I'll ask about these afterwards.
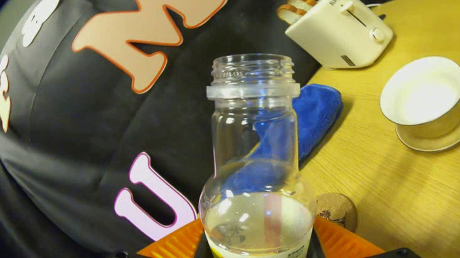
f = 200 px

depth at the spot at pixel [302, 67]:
21 in.
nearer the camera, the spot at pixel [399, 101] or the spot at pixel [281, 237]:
The spot at pixel [281, 237].
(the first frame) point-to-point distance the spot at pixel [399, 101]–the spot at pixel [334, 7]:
10 in.
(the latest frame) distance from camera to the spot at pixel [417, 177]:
5 in.
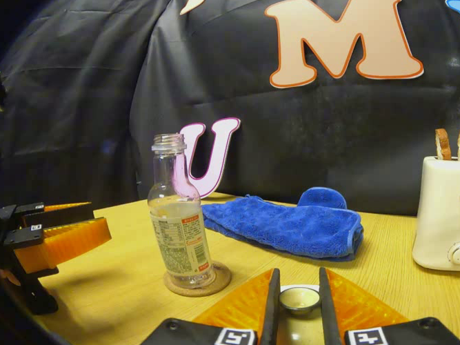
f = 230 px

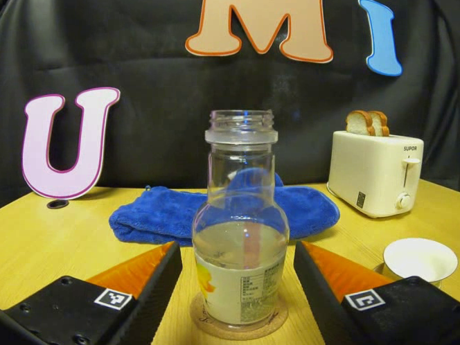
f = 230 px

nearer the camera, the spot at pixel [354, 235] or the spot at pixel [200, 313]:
The spot at pixel [200, 313].
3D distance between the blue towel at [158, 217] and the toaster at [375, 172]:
15 in.
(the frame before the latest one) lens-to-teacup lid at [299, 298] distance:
4 in.
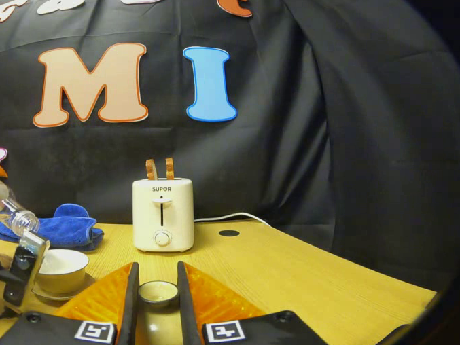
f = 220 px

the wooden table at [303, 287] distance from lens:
11 in.
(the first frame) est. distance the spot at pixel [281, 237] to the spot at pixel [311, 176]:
9 in.
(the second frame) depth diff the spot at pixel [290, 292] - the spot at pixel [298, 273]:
-6 in.
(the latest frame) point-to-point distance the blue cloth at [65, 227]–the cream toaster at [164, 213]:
9 in.
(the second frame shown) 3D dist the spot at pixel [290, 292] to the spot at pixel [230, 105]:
26 in.
